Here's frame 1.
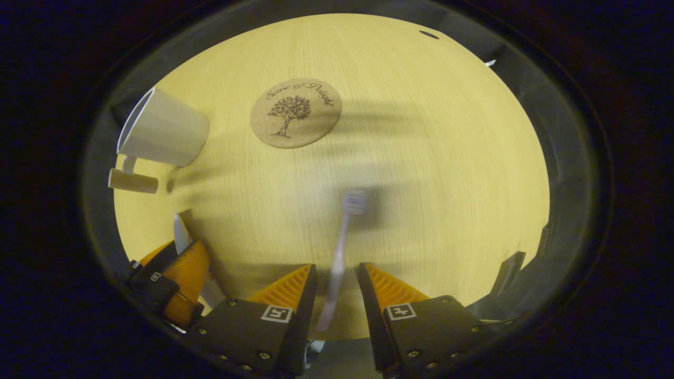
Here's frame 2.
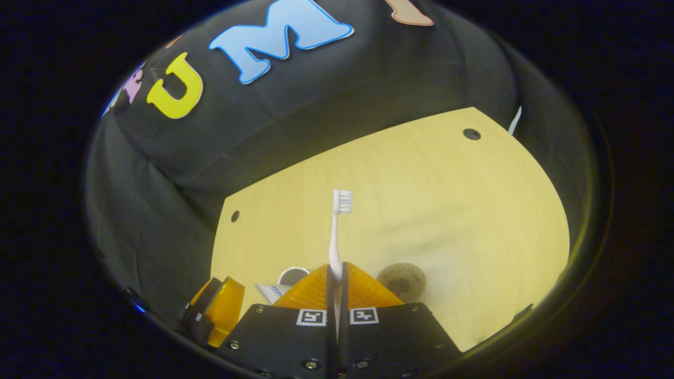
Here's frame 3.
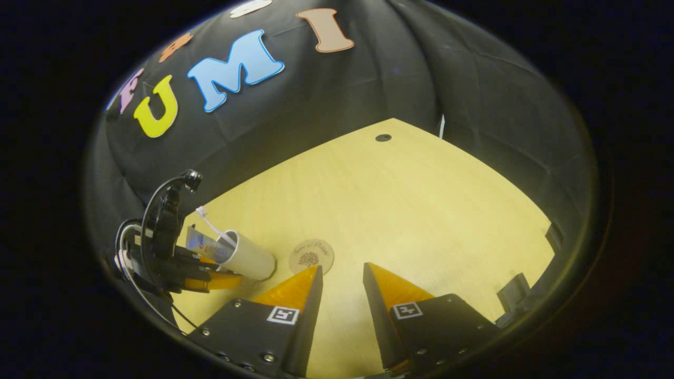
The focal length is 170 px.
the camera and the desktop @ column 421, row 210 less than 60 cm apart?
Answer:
Yes
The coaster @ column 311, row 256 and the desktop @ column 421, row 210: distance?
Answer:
22.6 cm
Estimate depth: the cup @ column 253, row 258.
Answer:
23.7 cm
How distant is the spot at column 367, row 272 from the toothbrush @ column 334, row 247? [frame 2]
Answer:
19.7 cm
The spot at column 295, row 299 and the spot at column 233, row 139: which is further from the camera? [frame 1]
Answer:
The spot at column 233, row 139
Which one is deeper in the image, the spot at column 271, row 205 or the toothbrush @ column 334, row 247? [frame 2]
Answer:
The spot at column 271, row 205
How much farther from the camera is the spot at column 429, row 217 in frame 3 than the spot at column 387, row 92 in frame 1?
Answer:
12.7 cm
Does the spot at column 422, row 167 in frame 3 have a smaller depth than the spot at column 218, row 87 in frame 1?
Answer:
No
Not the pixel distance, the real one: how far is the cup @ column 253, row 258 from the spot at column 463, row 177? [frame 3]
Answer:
46.1 cm
